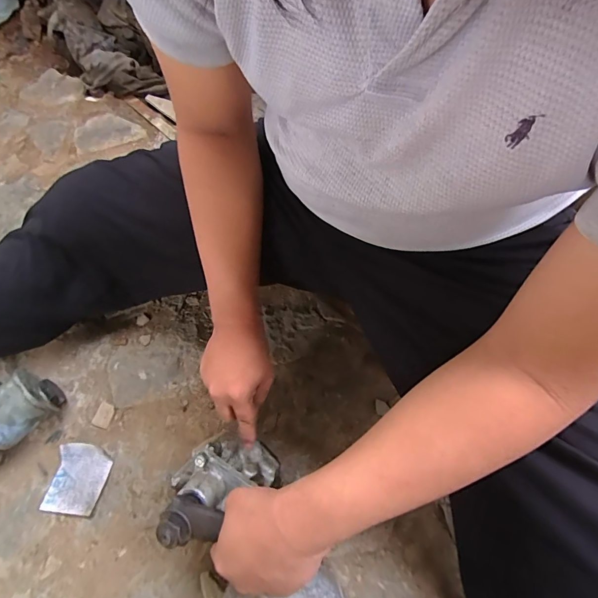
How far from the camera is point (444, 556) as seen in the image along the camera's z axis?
0.56 meters

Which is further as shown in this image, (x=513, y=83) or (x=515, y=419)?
(x=515, y=419)

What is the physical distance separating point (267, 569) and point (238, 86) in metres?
0.48

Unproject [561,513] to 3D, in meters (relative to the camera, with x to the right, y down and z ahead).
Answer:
(0.234, 0.188, 0.354)

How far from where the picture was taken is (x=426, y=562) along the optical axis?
561 millimetres

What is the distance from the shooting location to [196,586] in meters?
0.56

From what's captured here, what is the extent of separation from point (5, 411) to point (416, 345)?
59.0 cm

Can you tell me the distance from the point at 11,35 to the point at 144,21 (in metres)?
1.11

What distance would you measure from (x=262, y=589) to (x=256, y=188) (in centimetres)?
41.6

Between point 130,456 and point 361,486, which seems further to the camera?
point 130,456

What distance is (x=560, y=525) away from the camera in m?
0.36

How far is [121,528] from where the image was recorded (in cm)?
59.5

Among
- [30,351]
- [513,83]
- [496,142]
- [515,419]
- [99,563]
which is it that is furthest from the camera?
[30,351]

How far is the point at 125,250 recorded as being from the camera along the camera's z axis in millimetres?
578

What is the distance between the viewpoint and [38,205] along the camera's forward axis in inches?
22.13

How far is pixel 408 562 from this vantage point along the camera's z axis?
562mm

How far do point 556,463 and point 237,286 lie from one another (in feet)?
1.20

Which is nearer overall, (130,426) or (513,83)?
(513,83)

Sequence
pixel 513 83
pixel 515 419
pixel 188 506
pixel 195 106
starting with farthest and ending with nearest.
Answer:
pixel 188 506 → pixel 195 106 → pixel 515 419 → pixel 513 83

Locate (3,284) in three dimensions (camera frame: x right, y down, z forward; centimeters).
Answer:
(-45.3, -2.6, 58.8)

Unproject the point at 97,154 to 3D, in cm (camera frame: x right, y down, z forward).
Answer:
(-47.9, -34.7, 88.2)

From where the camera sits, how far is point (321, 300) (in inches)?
28.54

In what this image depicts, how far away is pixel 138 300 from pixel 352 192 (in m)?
0.47
